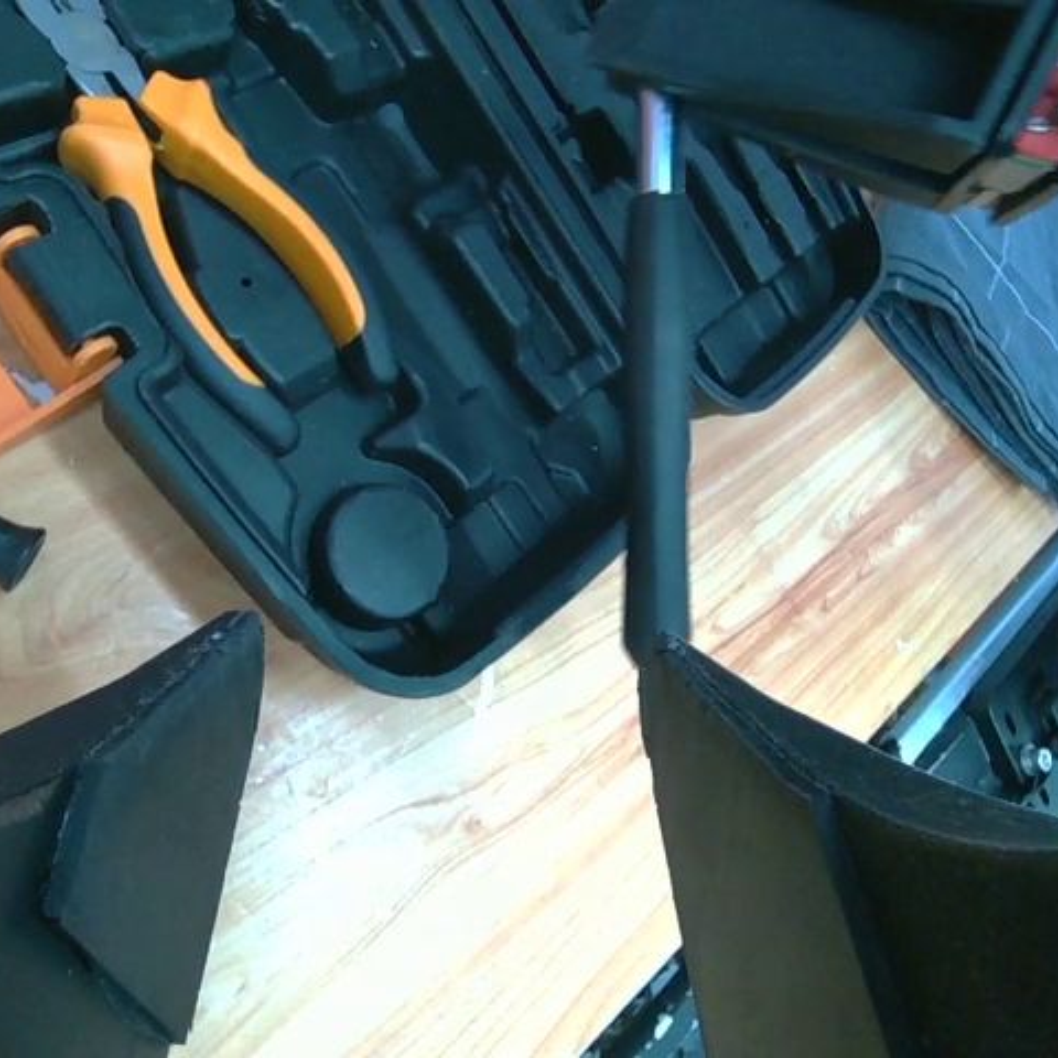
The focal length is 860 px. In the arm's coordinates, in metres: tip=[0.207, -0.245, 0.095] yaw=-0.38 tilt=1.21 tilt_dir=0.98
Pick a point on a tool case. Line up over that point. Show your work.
Tool case: pixel (450, 137)
Where the gripper would land: (329, 676)
Gap right in the picture ≈ 0.028 m
Gap up in the picture ≈ 0.164 m
Picture right, in the arm's axes = (cos(yaw), sin(yaw)) = (cos(-0.38), sin(-0.38)) = (0.929, -0.371)
Picture up, in the arm's axes = (-sin(yaw), cos(yaw)) = (0.371, 0.929)
Move = gap right × picture right + gap up × picture up = 0.028 × (0.929, -0.371) + 0.164 × (0.371, 0.929) = (0.087, 0.142) m
Goal = tip + move = (0.207, -0.245) + (0.087, 0.142) = (0.294, -0.103) m
Distance to move = √(0.087² + 0.142²) = 0.167 m
Lined up already (within 0.02 m)? 0.167 ≥ 0.02, so no
